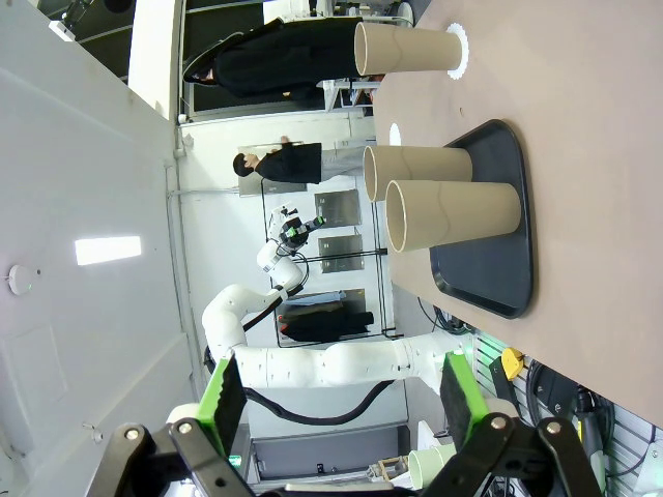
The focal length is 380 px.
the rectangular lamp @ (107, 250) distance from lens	2.7 meters
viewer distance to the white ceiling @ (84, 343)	2.2 meters
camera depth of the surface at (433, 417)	3.5 meters
